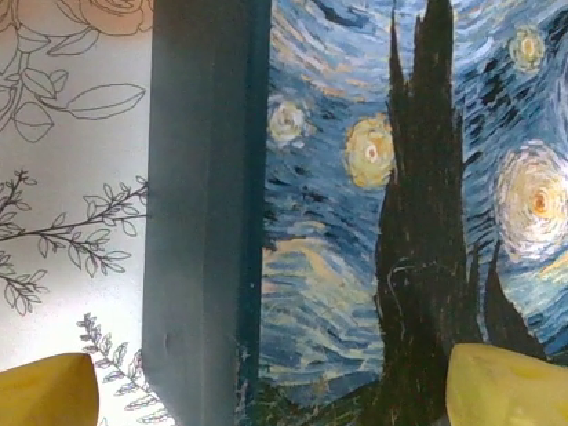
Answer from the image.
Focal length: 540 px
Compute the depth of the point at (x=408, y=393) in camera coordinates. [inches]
around 4 in
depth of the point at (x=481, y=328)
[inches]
around 4 in
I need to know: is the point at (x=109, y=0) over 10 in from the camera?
no
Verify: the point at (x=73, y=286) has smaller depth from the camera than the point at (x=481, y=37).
no
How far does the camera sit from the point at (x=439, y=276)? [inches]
around 4 in
